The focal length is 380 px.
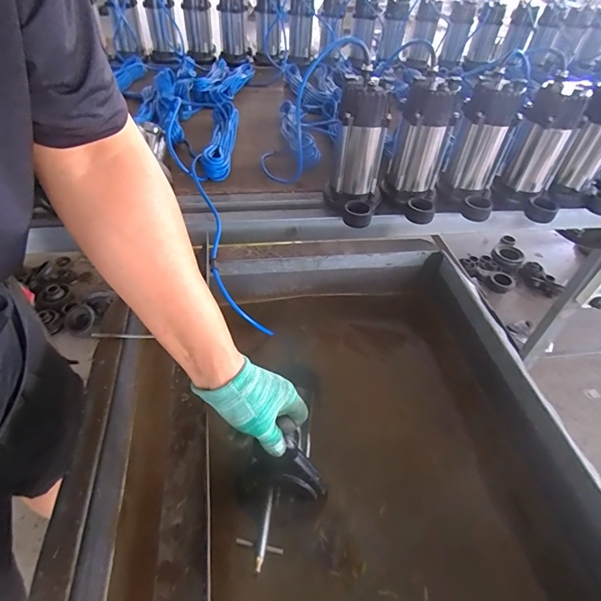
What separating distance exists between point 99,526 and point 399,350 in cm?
54.0

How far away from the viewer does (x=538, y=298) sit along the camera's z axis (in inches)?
67.03

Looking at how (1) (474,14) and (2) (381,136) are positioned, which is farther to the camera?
(1) (474,14)

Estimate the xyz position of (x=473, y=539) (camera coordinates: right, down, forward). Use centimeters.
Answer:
(24.6, 34.0, 53.8)

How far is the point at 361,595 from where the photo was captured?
490 mm

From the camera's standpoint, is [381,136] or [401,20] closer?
[381,136]

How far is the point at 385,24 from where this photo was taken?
1.38m

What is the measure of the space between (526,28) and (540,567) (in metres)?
1.78

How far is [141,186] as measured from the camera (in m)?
0.34

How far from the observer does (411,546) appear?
0.53 metres

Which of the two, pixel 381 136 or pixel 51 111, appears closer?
pixel 51 111

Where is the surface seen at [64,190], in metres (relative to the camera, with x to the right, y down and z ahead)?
(-0.202, -0.095, 0.325)

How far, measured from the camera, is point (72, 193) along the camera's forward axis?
325 mm

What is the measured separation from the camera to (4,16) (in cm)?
20.0

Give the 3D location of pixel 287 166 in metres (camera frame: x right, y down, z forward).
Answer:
(-0.031, -0.316, 0.894)

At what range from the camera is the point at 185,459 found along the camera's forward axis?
1.362 ft

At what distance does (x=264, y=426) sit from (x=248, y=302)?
0.36m

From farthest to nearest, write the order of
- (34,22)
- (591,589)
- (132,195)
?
1. (591,589)
2. (132,195)
3. (34,22)

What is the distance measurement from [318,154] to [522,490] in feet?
2.52

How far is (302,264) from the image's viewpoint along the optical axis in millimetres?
688

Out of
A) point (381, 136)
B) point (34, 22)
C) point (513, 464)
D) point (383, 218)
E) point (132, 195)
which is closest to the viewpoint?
point (34, 22)

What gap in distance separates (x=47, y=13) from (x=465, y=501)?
707mm

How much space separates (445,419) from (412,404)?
5.7cm
